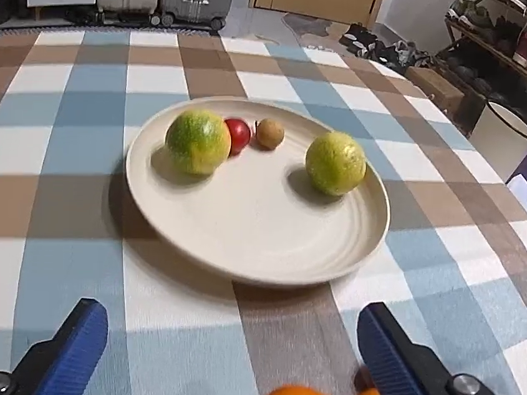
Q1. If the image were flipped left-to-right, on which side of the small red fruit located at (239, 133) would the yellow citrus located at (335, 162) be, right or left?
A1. Left

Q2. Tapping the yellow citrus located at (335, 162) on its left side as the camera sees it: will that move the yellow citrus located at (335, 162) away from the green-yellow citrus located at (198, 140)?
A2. Yes

